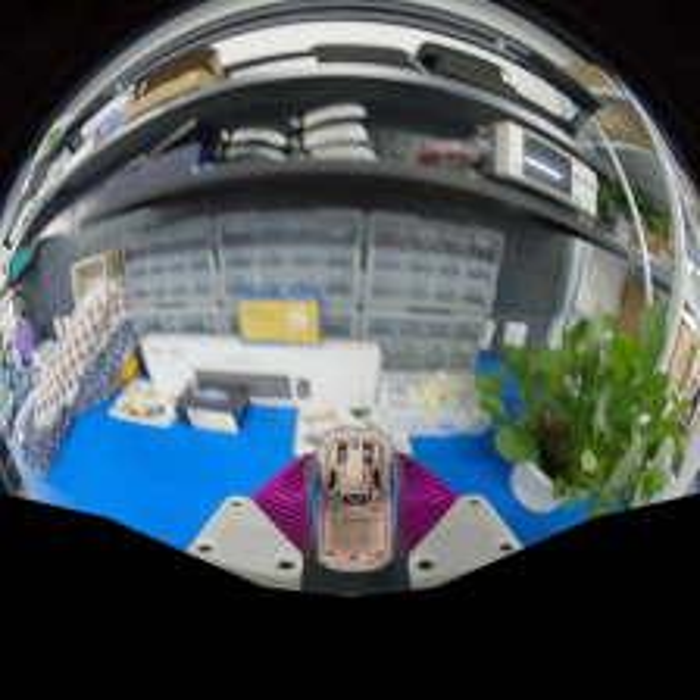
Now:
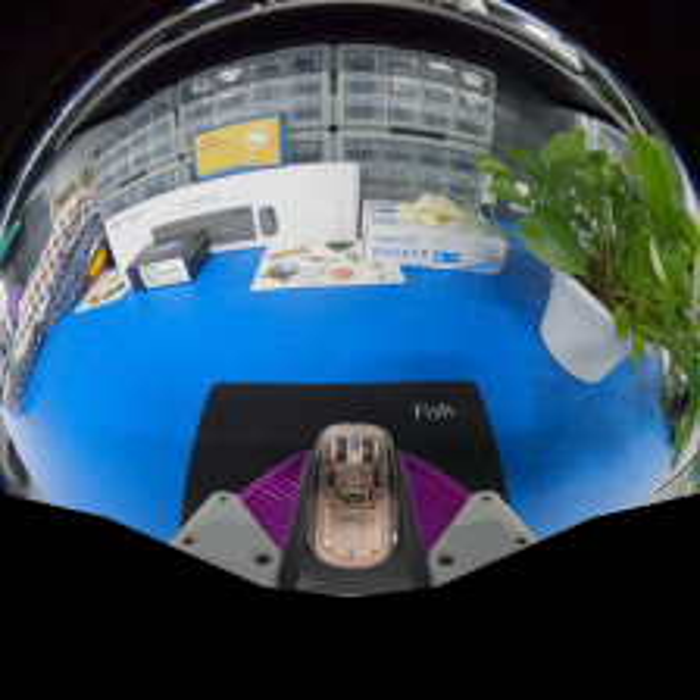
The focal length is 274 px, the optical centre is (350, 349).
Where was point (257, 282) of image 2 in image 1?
[297, 447]
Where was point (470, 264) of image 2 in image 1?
[462, 429]
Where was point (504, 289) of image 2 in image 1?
[487, 447]
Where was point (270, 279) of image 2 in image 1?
[307, 444]
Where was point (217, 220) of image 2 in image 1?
[258, 379]
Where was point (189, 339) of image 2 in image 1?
[249, 492]
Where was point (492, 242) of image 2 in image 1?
[480, 414]
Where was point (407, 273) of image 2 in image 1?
[413, 443]
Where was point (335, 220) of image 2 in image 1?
[359, 394]
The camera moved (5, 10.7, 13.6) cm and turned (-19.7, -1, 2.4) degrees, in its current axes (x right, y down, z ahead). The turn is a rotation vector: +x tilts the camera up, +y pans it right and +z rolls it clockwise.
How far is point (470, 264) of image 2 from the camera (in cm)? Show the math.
Same point in image 1: (462, 429)
Lens distortion: too large to triangulate
Depth by eye ≈ 38.1 cm
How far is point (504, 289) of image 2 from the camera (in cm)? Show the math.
Same point in image 1: (487, 447)
Lens distortion: too large to triangulate
Depth by eye ≈ 36.5 cm
